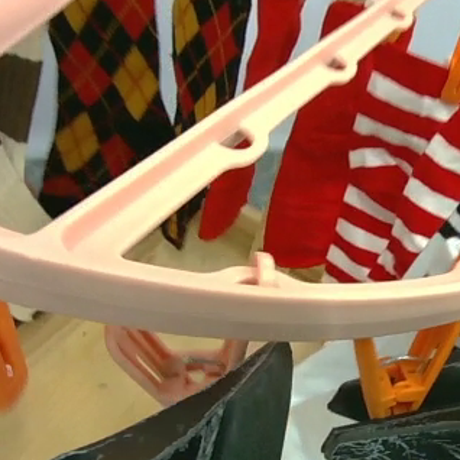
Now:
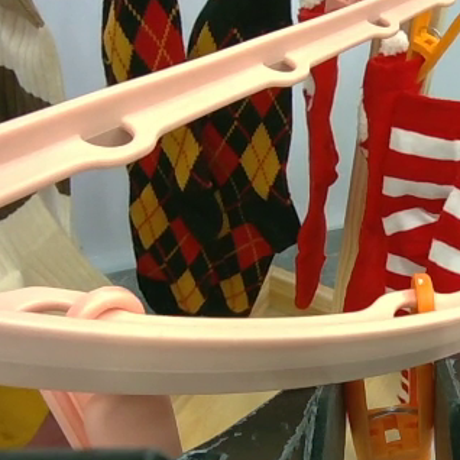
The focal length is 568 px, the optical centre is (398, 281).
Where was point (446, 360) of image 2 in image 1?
moved
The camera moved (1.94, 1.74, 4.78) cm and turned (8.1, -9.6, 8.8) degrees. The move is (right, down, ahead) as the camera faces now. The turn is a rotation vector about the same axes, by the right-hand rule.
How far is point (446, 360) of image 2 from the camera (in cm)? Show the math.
In image 1: it moved, so can't triangulate
Depth: about 12.3 cm
